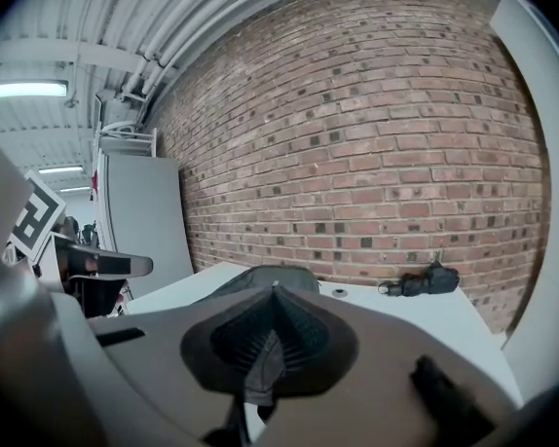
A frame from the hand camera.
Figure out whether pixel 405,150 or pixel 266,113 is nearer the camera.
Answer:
pixel 405,150
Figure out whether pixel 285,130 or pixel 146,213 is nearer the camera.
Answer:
pixel 285,130
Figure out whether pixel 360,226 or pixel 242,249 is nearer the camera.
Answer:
pixel 360,226
